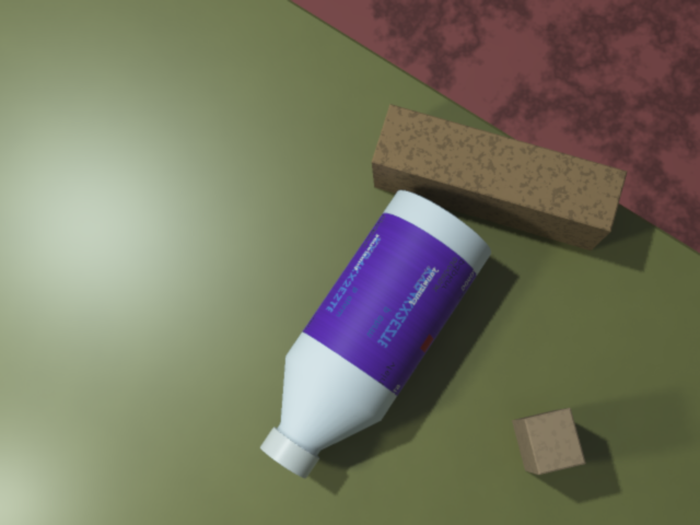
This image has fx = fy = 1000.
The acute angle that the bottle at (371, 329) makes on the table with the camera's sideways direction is 56°.
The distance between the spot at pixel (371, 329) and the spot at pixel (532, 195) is 11 cm.
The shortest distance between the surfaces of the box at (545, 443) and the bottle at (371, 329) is 6 cm.
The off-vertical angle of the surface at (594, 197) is 90°.
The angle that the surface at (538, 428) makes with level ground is 0°.
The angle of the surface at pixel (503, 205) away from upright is 1°.
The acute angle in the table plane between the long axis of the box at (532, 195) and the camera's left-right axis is 17°.
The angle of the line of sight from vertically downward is 10°.
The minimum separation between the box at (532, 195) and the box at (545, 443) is 9 cm.
